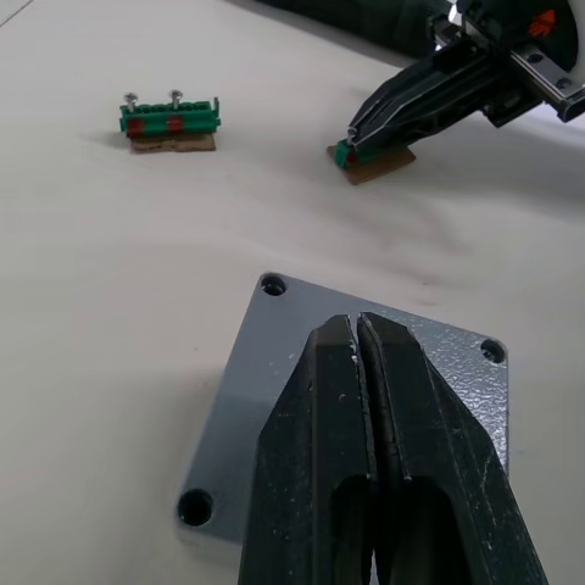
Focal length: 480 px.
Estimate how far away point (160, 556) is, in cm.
14.0
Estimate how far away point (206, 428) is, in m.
0.11
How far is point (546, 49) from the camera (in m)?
0.21
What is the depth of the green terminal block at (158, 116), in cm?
23.3
